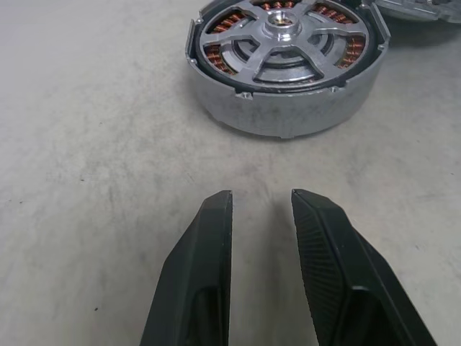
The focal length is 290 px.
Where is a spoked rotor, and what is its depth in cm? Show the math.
Location: (284, 32)
Endpoints: (193, 69), (379, 69)
Size in the image = 379 - 193 = 186 px
Actual size ~ 6.8 cm
Depth = focal length * actual size / size in the image = 290 * 6.8 / 186 = 10.6 cm
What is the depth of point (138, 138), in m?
0.128
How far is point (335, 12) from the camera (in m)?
0.122
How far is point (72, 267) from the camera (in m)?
0.097
